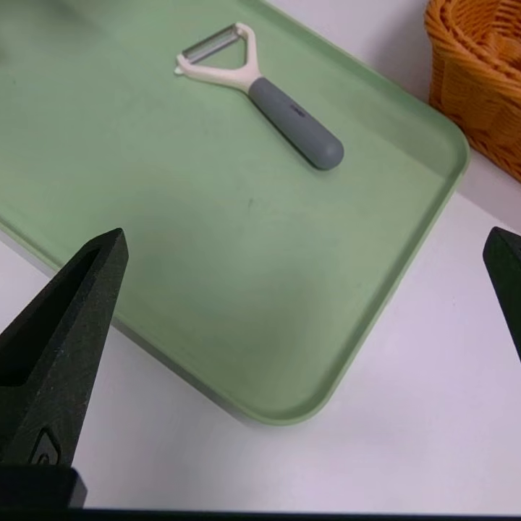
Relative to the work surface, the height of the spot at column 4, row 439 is 20.1 centimetres.
